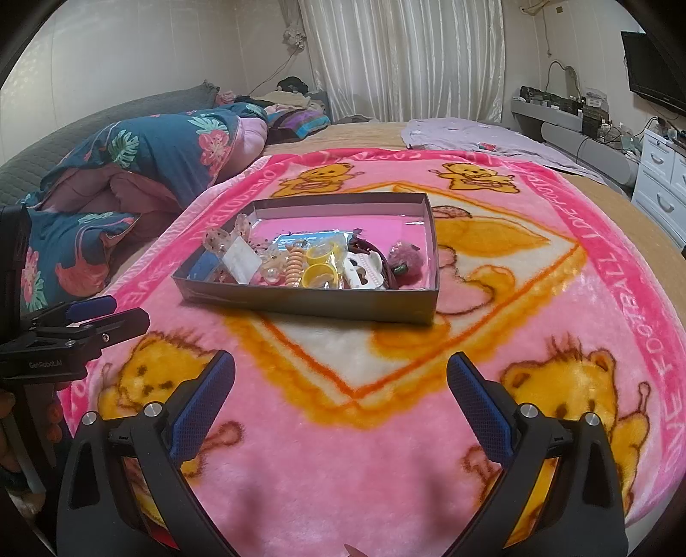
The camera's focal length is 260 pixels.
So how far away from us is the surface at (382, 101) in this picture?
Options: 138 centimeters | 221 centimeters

221 centimeters

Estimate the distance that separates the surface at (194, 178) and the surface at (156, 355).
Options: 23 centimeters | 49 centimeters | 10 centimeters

49 centimeters

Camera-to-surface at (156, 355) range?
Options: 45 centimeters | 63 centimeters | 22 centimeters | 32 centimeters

22 centimeters

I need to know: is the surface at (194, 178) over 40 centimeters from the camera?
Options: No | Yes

Yes

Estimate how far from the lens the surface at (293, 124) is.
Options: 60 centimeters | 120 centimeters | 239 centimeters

120 centimeters

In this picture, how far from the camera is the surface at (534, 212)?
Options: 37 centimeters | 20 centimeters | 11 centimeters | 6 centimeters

37 centimeters

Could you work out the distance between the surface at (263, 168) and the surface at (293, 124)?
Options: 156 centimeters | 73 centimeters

73 centimeters

